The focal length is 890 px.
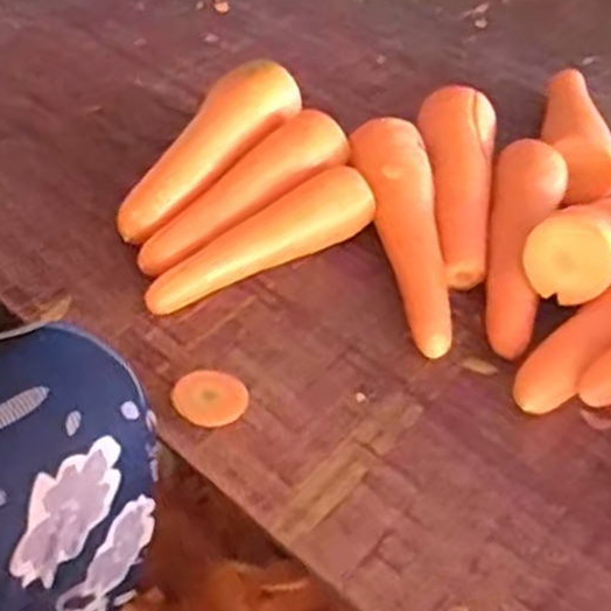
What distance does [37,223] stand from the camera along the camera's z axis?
0.627m

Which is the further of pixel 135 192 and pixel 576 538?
pixel 135 192

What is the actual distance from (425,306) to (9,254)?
283 mm

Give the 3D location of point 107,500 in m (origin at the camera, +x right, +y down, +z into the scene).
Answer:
(-0.095, 0.093, 0.428)

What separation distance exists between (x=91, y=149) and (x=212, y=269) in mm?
183

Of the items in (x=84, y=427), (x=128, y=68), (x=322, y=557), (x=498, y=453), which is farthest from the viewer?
(x=128, y=68)

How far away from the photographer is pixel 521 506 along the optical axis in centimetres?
51.8

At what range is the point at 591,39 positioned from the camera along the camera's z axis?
92.8cm

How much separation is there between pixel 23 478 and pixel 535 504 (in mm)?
286

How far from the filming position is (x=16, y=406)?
0.410 meters

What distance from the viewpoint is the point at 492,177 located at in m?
0.658

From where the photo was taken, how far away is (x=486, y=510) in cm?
51.2

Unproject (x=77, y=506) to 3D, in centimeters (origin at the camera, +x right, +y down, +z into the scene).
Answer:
(-10.6, 9.3, 41.4)

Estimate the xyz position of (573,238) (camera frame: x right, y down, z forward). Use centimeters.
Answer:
(16.9, -4.3, 57.0)

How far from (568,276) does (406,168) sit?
143mm

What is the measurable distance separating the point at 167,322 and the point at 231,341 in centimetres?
4.4

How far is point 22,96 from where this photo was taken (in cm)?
72.9

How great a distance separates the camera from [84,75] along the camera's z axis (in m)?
0.757

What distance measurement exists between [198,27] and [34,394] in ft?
1.741

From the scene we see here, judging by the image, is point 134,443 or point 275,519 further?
point 275,519

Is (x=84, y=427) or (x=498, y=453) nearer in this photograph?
(x=84, y=427)

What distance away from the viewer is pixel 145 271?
0.591 metres

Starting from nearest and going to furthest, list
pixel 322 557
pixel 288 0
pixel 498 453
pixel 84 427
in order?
pixel 84 427 → pixel 322 557 → pixel 498 453 → pixel 288 0
